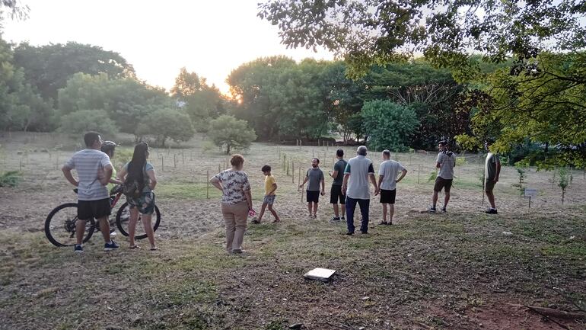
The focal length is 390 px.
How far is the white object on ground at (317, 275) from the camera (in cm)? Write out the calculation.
Edges: (306, 272), (333, 276)
Physical span ≈ 32.0 cm
Span in pixels = sqrt((333 - 306)^2 + (276 - 272)^2) = 27 px
Distance = focal length * physical span / span in pixels = 390 * 32.0 / 27 = 462.2 cm
